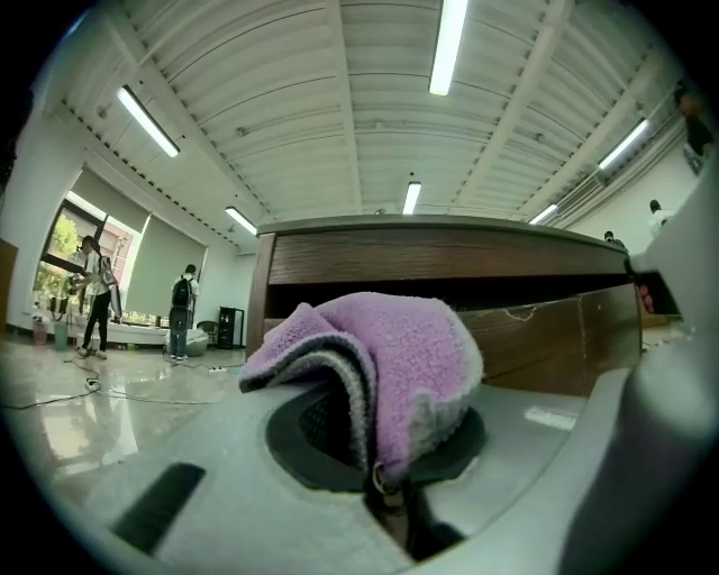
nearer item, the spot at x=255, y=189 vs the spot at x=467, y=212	the spot at x=255, y=189
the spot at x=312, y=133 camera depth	5 ft
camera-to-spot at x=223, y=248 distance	12 ft
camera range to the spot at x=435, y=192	9 ft
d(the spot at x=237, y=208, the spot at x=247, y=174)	3 ft
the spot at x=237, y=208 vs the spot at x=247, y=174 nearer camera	the spot at x=247, y=174
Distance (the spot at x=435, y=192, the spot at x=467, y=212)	4 ft
